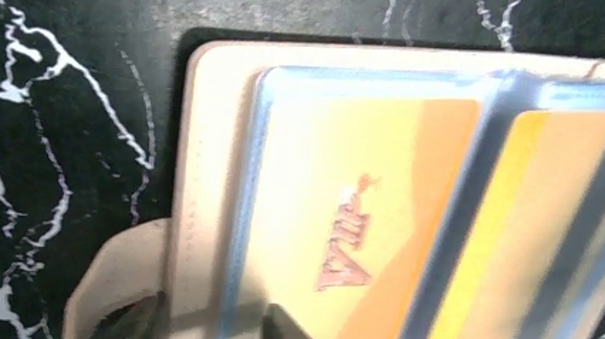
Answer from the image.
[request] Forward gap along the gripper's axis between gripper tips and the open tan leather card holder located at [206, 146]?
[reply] approximately 1.7 cm
